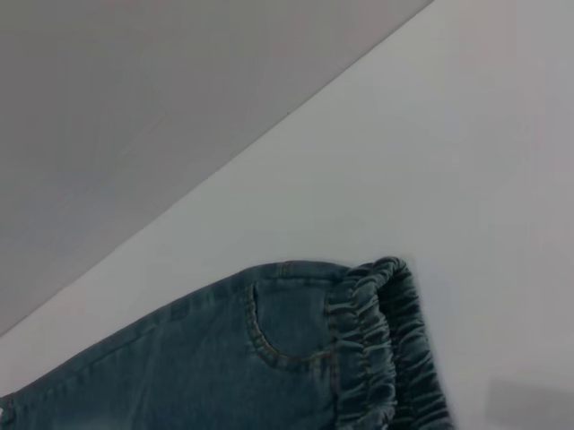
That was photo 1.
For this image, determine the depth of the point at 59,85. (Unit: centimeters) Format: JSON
{"answer_cm": 41.6}
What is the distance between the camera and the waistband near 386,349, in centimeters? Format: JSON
{"answer_cm": 32.0}
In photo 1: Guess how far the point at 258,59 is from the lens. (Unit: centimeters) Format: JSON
{"answer_cm": 43.8}
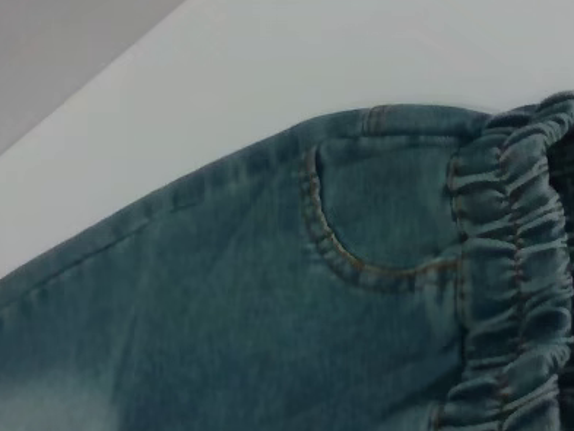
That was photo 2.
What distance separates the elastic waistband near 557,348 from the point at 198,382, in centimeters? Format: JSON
{"answer_cm": 19.4}
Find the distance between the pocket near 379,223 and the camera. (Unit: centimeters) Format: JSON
{"answer_cm": 36.4}
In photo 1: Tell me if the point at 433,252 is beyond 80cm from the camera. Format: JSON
{"answer": false}
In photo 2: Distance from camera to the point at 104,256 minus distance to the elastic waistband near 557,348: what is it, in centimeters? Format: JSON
{"answer_cm": 23.0}
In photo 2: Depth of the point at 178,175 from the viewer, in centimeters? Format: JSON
{"answer_cm": 48.8}
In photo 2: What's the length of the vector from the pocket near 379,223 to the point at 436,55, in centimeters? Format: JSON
{"answer_cm": 7.9}
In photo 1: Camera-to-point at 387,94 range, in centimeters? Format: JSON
{"answer_cm": 43.0}
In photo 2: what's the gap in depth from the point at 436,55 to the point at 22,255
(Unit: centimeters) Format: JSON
{"answer_cm": 20.2}
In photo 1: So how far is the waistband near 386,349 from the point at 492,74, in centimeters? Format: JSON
{"answer_cm": 20.0}
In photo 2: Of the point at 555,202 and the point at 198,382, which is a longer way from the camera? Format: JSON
{"answer": "point at 198,382"}
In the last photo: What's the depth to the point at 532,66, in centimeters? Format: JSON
{"answer_cm": 34.6}
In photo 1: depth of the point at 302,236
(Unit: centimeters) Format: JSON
{"answer_cm": 43.1}
